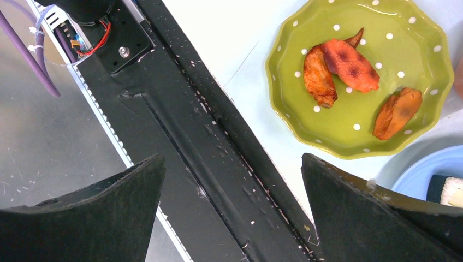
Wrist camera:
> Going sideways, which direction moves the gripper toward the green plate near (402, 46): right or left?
Right.
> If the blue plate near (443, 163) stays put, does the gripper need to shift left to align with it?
Nope.
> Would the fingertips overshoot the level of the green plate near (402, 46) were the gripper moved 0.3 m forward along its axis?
Yep.
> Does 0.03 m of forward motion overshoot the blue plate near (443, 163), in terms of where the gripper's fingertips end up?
Nope.
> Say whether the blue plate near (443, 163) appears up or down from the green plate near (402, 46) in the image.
Down.
